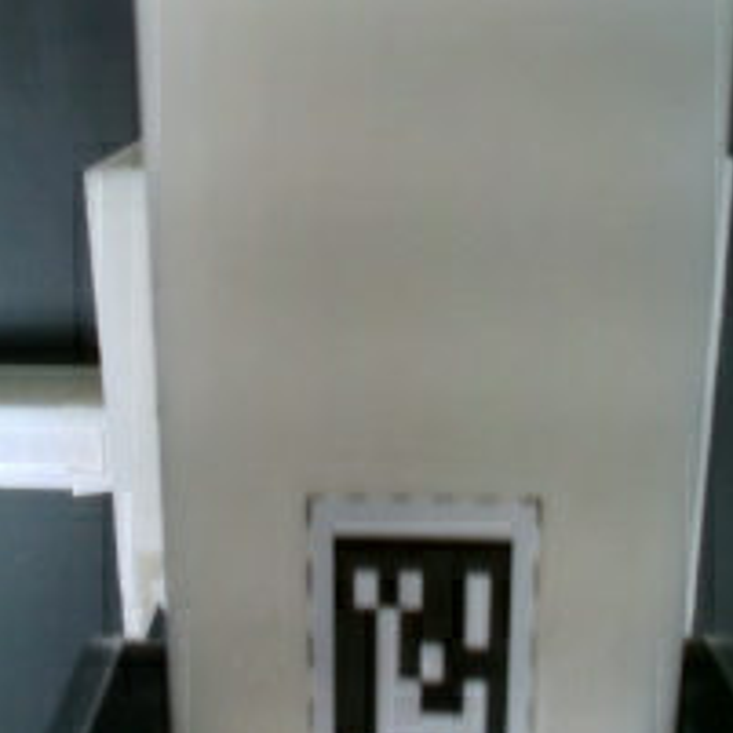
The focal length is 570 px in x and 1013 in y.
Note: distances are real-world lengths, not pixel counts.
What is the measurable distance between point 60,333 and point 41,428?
0.110 ft

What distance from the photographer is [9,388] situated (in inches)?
9.53

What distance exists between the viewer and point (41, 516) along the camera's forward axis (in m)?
0.271

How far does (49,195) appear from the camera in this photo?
0.245 m

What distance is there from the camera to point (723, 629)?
0.878ft

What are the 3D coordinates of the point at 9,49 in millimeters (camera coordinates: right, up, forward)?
(-145, 73, 236)

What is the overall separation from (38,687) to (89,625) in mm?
35

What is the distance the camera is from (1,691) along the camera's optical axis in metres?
0.288

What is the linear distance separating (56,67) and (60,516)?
11.4cm

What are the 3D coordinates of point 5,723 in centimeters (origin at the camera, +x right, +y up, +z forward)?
(-18.2, -10.1, 29.1)

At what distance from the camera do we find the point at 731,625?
0.267 m

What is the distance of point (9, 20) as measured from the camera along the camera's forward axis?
0.234m

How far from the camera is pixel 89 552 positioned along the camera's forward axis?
0.273m

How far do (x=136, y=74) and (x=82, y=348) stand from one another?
0.073 metres

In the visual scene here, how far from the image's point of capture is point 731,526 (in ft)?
0.849

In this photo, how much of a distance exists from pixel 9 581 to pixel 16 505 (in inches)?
0.96

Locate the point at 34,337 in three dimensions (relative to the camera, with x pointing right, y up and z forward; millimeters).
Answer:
(-147, 7, 257)

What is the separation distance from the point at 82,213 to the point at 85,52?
0.037m
